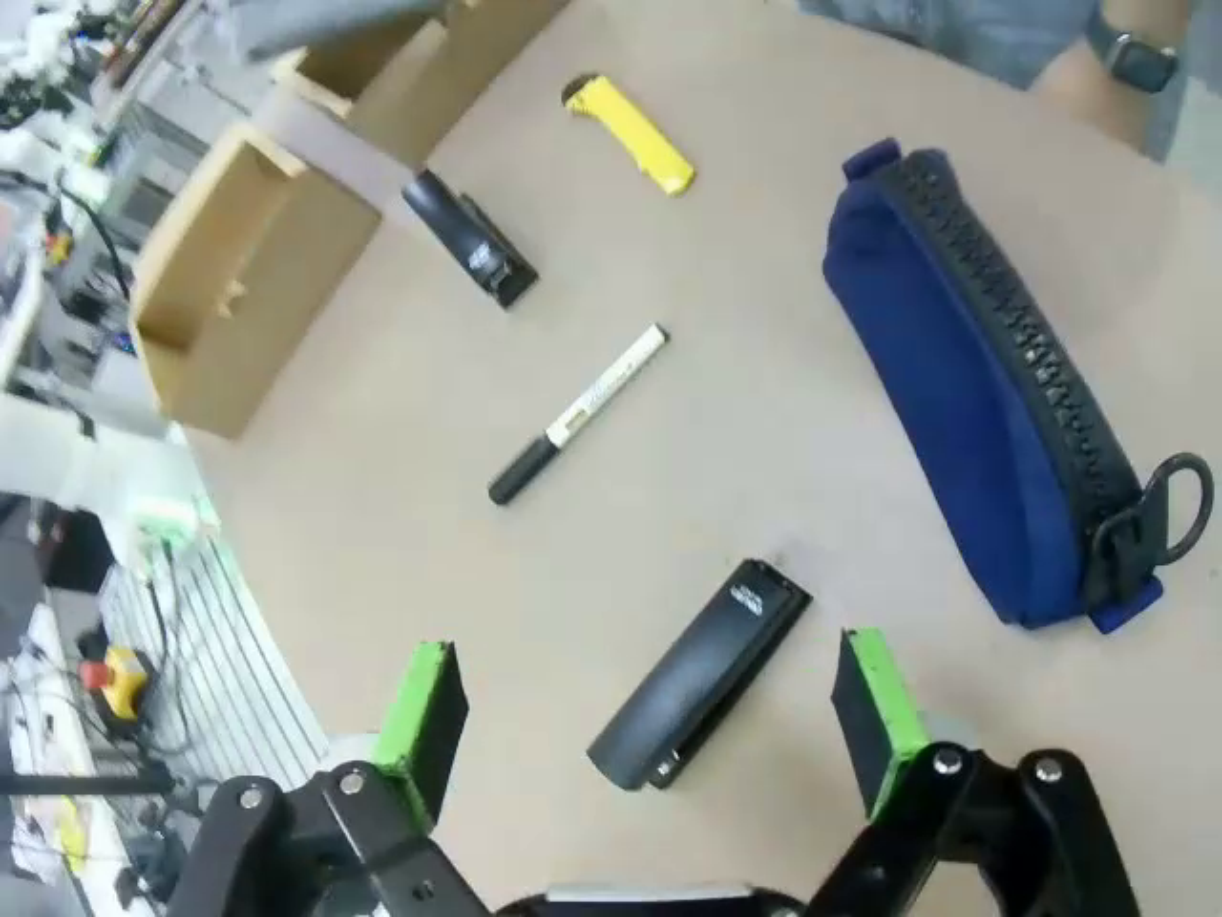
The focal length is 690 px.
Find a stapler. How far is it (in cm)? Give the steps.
Position in the image: (695, 673)
Edges: (614, 784), (784, 575)
Apparent span = √((784 − 614)² + (784 − 575)²) = 269 px
Actual span ≈ 11.7 cm
Depth = focal length × actual span ÷ apparent span = 690 × 11.7 ÷ 269 = 30.0 cm
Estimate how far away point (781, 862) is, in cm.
27.8
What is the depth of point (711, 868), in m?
0.291
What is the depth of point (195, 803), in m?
0.632
